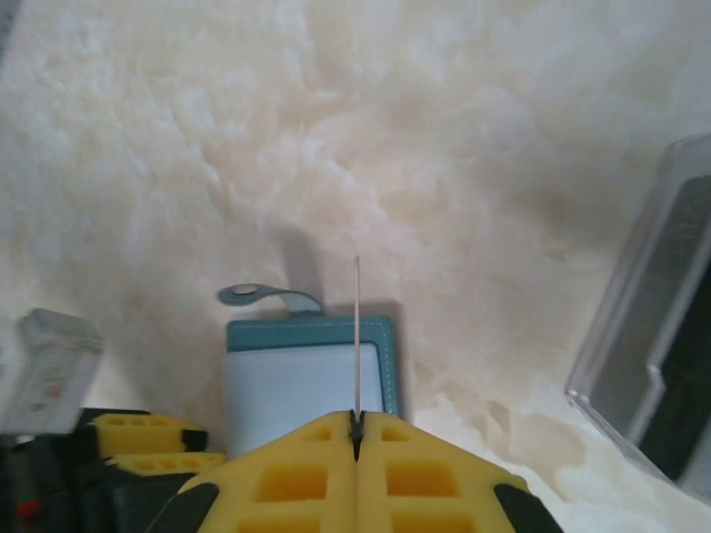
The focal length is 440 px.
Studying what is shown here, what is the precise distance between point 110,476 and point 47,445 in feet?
0.130

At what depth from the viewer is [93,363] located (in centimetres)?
17.6

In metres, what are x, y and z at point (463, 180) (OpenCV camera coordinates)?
(0.048, -0.040, 0.194)

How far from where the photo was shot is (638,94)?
164 mm

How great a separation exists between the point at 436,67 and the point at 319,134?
0.067 m

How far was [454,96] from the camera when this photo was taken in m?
0.197

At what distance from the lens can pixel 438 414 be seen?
19.5 centimetres

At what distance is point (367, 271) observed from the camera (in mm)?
214

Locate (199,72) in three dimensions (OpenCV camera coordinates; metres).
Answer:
(-0.099, -0.125, 0.273)

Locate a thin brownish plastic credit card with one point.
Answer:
[356,322]

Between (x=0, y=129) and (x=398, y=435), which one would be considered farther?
(x=0, y=129)

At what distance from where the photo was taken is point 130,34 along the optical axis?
1.009 feet

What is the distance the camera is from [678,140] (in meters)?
0.158

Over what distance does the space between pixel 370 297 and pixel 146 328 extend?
16.5 cm

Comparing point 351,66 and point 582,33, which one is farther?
point 351,66

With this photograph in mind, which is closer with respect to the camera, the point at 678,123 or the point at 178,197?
the point at 678,123

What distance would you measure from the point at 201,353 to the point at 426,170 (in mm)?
170

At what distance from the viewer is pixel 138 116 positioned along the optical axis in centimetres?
29.9
